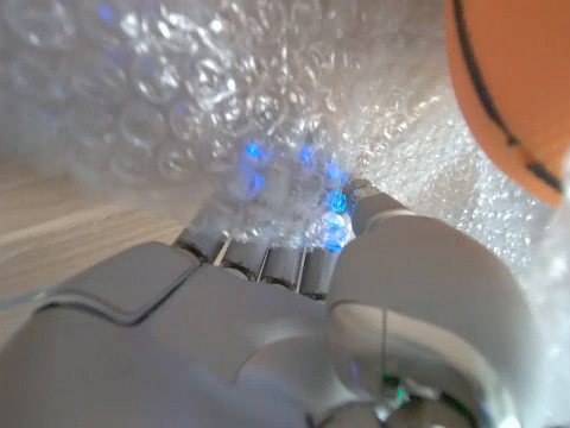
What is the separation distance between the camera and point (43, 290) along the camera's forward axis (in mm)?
230

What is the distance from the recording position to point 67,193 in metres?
0.15

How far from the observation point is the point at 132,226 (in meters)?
0.20

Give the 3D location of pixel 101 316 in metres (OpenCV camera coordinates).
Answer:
(-0.039, 0.020, 0.057)

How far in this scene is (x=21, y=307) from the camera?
240 millimetres

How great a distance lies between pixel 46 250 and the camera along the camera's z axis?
18.6 centimetres

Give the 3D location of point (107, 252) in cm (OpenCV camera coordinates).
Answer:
(-14.3, 2.9, 21.5)

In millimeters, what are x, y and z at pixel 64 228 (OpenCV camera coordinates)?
(-143, 9, 174)

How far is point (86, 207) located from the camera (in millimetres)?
164

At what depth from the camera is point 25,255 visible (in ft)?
0.59

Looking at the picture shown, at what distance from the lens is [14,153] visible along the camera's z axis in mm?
118

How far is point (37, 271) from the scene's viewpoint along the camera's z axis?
0.665 feet
